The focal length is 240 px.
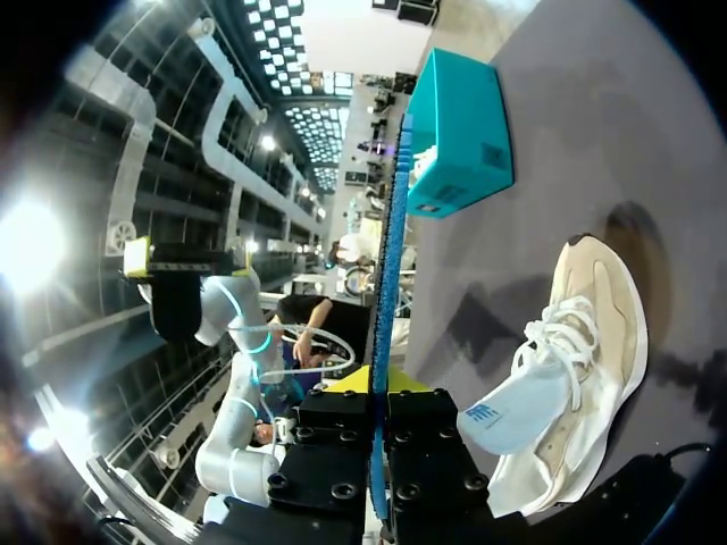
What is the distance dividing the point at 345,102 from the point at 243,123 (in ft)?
9.633

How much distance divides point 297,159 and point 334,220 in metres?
2.865

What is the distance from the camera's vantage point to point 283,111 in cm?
571.0

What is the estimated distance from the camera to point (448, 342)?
1.836ft

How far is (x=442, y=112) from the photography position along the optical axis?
0.301m

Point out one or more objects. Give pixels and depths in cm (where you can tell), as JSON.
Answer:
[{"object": "shoe", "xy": [568, 363], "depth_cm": 12.2}, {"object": "insole", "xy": [386, 294]}]

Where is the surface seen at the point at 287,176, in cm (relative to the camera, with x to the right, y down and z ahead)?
(-312.0, -351.3, 721.9)

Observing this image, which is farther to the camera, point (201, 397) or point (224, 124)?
point (201, 397)

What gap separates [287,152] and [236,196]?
8.409 ft

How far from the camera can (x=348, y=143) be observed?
604.8cm

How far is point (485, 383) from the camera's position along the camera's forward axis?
1.213ft

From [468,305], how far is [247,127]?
7403 millimetres

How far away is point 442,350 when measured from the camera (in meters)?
0.590

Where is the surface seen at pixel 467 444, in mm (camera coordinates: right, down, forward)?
(175, 329, 369)

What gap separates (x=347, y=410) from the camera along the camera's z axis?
7.5cm

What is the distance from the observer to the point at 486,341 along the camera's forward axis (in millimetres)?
390

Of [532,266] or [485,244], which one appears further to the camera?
[485,244]

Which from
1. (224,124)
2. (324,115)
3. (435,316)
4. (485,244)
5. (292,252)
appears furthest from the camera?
(292,252)
